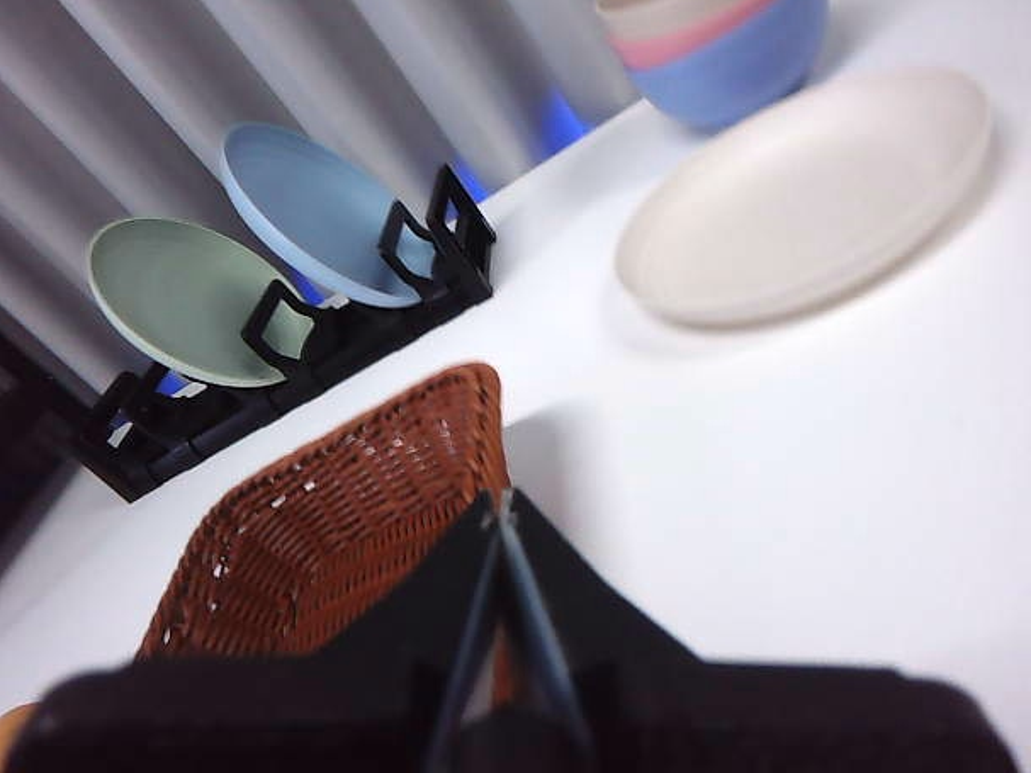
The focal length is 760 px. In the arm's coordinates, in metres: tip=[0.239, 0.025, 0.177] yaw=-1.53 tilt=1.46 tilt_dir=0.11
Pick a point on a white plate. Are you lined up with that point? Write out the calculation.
White plate: pixel (802, 196)
Going straight down, the gripper lands: below the image
Error right in the image ≈ 0.127 m
Error up in the image ≈ 0.332 m
Image right, in the arm's axes = (cos(yaw), sin(yaw)) = (cos(-1.53), sin(-1.53)) = (0.041, -0.999)
Image up, in the arm's axes = (-sin(yaw), cos(yaw)) = (0.999, 0.041)
Move = error right × image right + error up × image up = 0.127 × (0.041, -0.999) + 0.332 × (0.999, 0.041) = (0.337, -0.113) m
New position = tip + move = (0.239, 0.025) + (0.337, -0.113) = (0.576, -0.088) m
Length of the move = √(0.337² + (-0.113)²) = 0.355 m
Lined up (within 0.02 m)? 0.355 ≥ 0.02, so no
